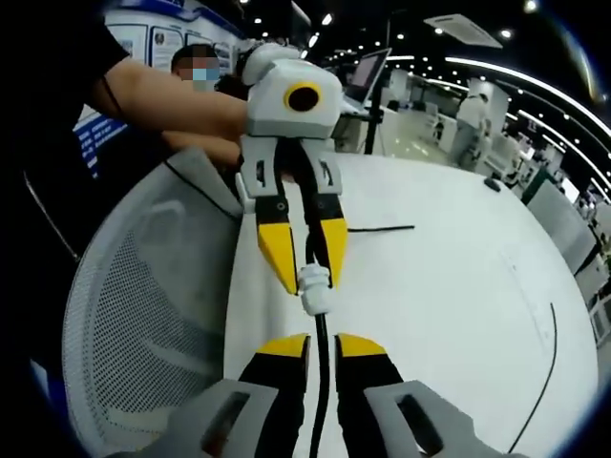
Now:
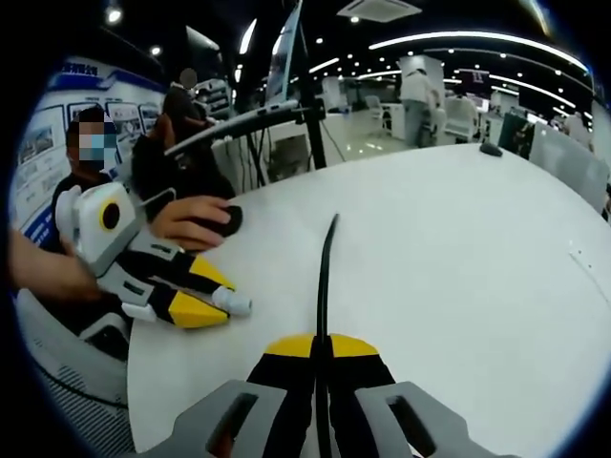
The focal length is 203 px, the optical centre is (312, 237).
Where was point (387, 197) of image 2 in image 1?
[393, 180]
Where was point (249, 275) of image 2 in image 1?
hidden
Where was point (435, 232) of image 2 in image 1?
[408, 201]
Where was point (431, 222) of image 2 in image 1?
[408, 197]
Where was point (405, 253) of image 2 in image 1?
[389, 201]
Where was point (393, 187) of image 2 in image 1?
[400, 178]
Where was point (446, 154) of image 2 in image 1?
[449, 174]
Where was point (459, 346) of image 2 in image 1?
[398, 233]
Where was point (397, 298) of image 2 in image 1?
[379, 211]
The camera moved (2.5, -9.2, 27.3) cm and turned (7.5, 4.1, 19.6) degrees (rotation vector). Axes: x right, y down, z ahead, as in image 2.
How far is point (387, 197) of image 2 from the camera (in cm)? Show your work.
Same point in image 1: (393, 180)
Lens distortion: too large to triangulate
Depth ~ 28.6 cm
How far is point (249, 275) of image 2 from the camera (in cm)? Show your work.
Same point in image 1: hidden, so can't triangulate
Depth ~ 20.1 cm
